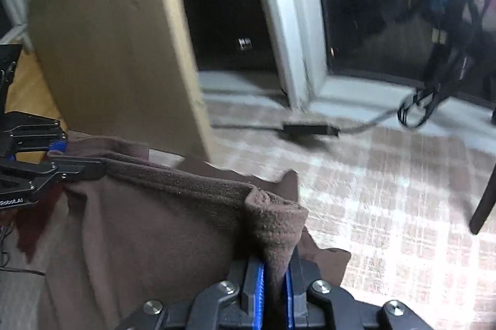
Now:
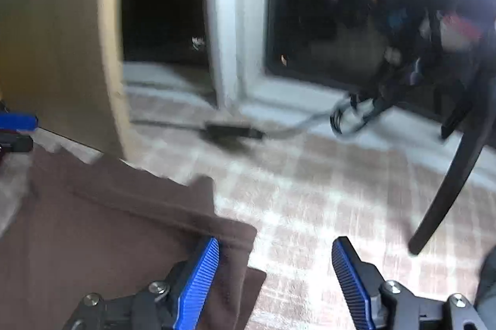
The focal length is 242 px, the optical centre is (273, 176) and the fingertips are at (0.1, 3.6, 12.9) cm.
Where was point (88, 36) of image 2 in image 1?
[162, 53]
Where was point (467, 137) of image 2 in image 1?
out of view
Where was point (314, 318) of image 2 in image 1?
[390, 291]
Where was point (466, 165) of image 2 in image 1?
out of view
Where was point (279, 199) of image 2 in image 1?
[357, 188]
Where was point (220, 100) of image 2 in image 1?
[292, 101]
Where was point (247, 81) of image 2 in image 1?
[314, 81]
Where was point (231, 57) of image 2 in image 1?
[298, 59]
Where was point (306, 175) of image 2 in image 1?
[378, 164]
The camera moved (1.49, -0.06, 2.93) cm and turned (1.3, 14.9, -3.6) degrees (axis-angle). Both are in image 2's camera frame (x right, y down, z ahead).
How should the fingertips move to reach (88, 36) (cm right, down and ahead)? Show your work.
In image 1: (162, 53)
Lens distortion: too large to triangulate
Depth by eye ≈ 14.6 cm
Right of the camera ≈ -17.3 cm
Down from the camera ≈ -13.1 cm
From the fingertips = (right, down, depth) − fingertips = (-17.3, -13.1, 14.6) − (0.1, 3.6, 12.9) = (-17.4, -16.7, 1.7) cm
Would the fingertips close on that exact spot? no
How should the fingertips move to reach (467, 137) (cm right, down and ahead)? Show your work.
In image 1: out of view, so can't triangulate
Depth by eye ≈ 12.2 cm
Right of the camera ≈ 13.1 cm
Down from the camera ≈ -2.6 cm
From the fingertips = (right, down, depth) − fingertips = (13.1, -2.6, 12.2) − (0.1, 3.6, 12.9) = (13.0, -6.2, -0.7) cm
Would the fingertips close on that exact spot? no
